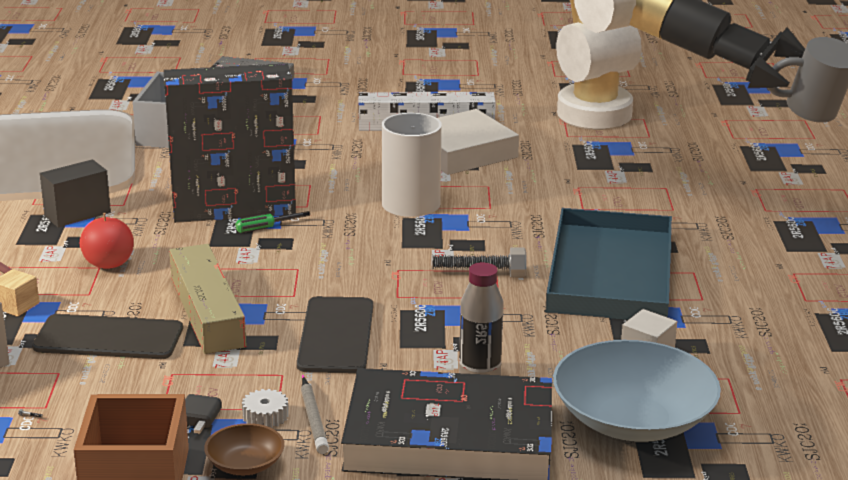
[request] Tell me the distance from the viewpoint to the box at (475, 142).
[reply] 7 feet.
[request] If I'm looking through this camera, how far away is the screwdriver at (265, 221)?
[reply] 7 feet.
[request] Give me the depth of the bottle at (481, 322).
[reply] 5 feet.
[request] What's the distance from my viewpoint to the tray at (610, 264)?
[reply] 6 feet.
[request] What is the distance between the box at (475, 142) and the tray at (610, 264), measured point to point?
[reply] 1 foot.
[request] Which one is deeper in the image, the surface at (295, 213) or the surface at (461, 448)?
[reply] The surface at (295, 213).
